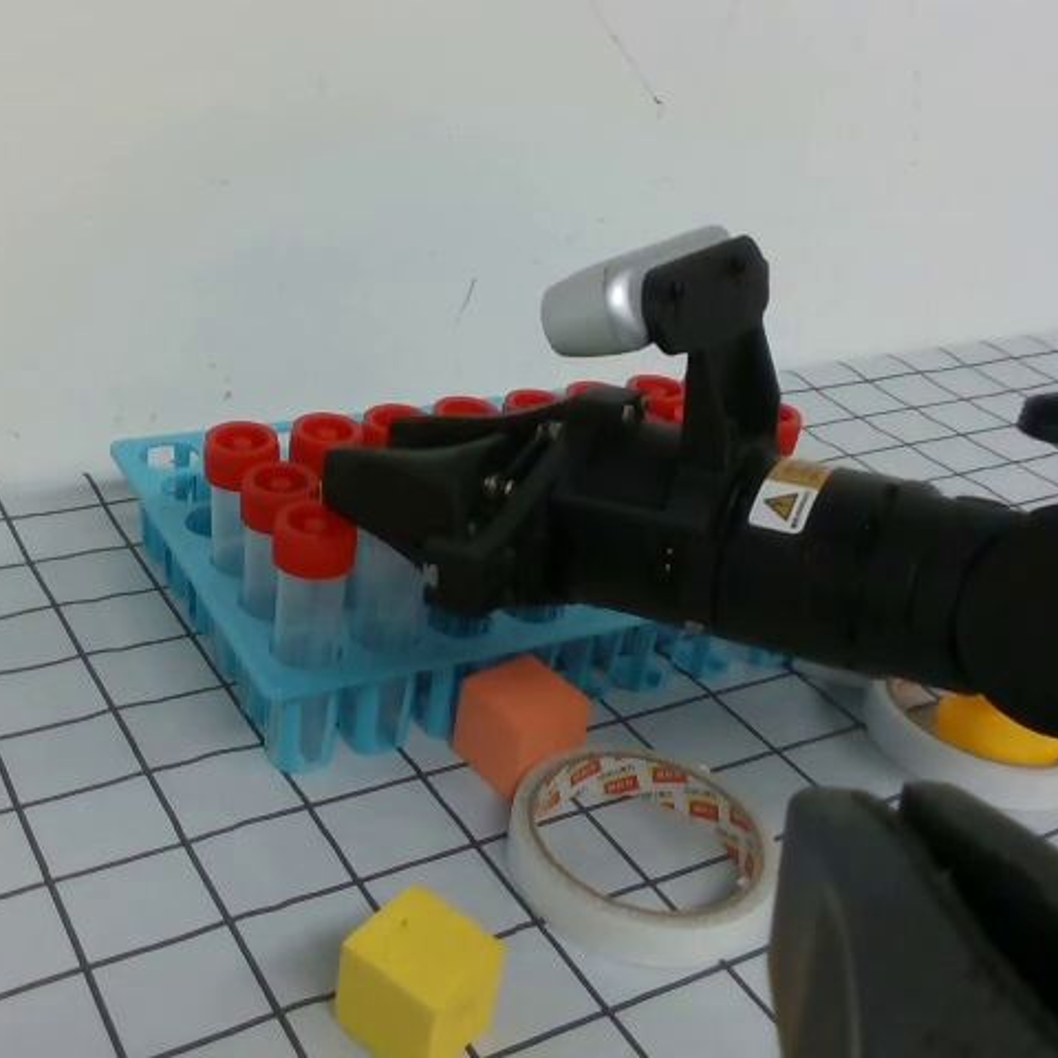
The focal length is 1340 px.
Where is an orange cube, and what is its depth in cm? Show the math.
Position in the image: (519, 715)
Edges: (470, 765), (558, 676)
Span in pixels = sqrt((558 - 470)**2 + (765 - 676)**2) = 125 px
Physical span ~ 4.8 cm
Distance from the camera = focal length * physical span / span in pixels = 1340 * 4.8 / 125 = 51.5 cm
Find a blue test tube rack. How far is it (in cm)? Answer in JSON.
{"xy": [371, 695], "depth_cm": 50.0}
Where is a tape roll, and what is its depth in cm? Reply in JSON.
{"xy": [607, 926], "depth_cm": 43.5}
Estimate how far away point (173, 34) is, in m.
0.61
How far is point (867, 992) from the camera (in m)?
0.09
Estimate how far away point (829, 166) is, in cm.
83.8
